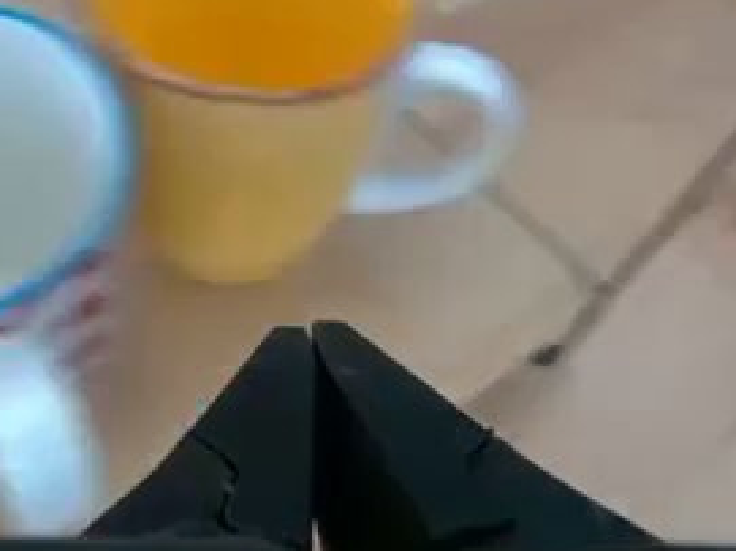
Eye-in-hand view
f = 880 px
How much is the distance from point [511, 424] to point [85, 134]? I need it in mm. 198
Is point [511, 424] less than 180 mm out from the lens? nope
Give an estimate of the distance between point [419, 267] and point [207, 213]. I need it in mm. 90
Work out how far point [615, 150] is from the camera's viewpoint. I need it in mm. 407
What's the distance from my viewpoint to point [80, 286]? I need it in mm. 177
